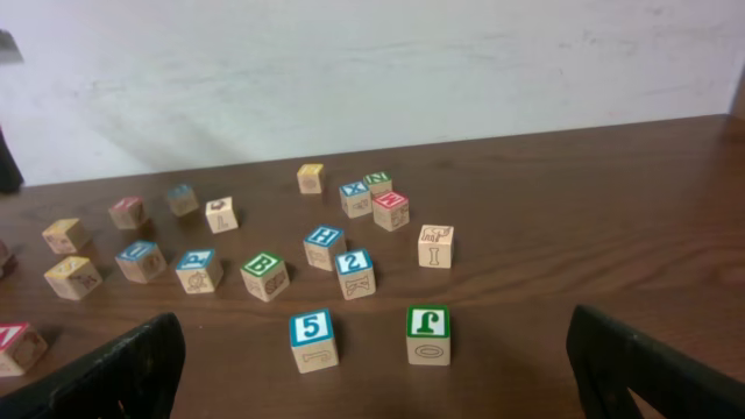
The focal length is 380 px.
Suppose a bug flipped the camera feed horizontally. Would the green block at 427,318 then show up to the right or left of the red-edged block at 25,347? left
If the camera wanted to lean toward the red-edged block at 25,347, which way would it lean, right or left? left
